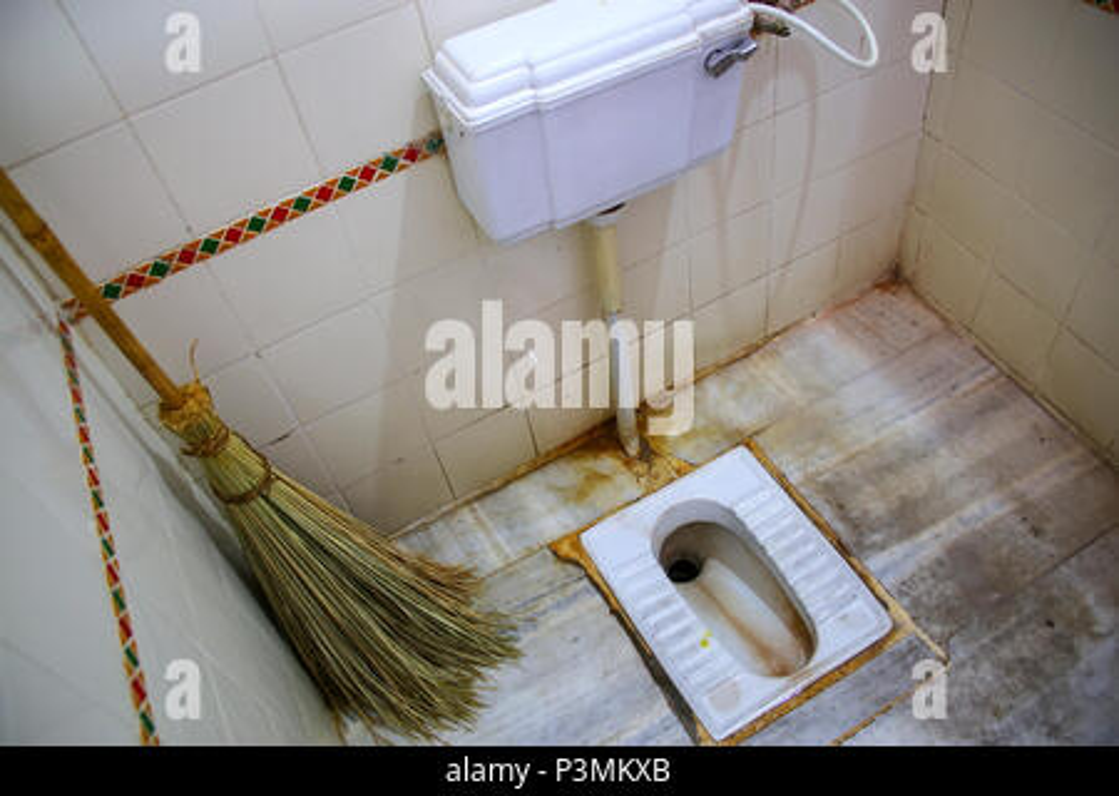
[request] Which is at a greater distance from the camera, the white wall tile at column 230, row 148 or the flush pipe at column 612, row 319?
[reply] The flush pipe
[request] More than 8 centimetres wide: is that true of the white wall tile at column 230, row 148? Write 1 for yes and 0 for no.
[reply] 1
